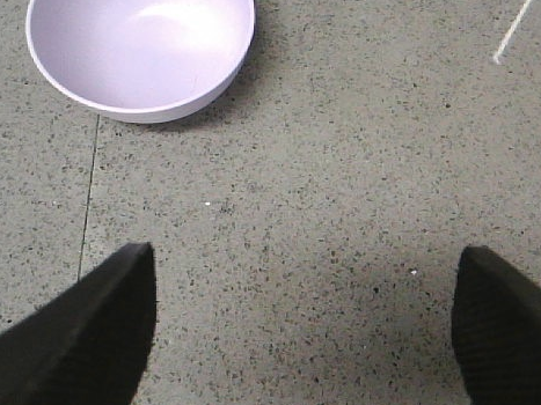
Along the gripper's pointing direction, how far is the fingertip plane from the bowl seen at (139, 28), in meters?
About 0.297 meters.

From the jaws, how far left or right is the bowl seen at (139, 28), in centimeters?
Just about 11.3 centimeters to the left.

